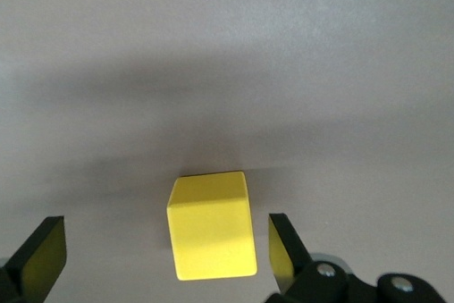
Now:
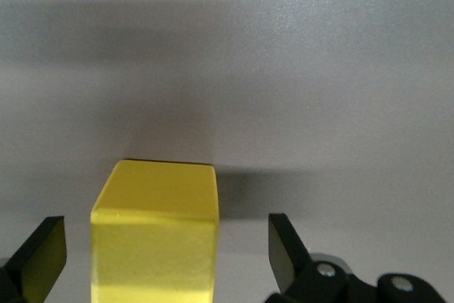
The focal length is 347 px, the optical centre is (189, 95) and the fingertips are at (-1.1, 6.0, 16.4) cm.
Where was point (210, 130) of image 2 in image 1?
[236, 147]
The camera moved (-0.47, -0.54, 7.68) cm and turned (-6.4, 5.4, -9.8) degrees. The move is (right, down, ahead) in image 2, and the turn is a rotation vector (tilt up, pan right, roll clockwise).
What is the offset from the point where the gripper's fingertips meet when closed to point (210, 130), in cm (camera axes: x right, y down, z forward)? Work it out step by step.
Same point in image 1: (236, 147)
Lens distortion: small
Without the rotation = (236, 147) rotated by (6.4, -5.4, 9.8) degrees = (197, 112)
Disparity in y = 112 − 130 = -18 px
Pixels from centre = 112 − 95 = 17 px
Depth = (focal length × move down − pixels from centre × move ahead) / disparity = (347 × (-0.54) − 17 × 7.68) / (-18) = (-187.38 − 130.56) / (-18) = -317.94 / (-18) = 17.7 cm
Right of the camera = (x − centre x) × depth / focal length = (210 − 189) × 17.7 / 347 = 1.1 cm
Down from the camera = (y − centre y) × depth / focal length = (130 − 95) × 17.7 / 347 = 1.8 cm
Offset = (right, down, depth) − fingertips = (1.1, 1.8, 17.7) − (-1.1, 6.0, 16.4) = (2.2, -4.2, 1.3) cm
Would closing now pinch that exact spot? no
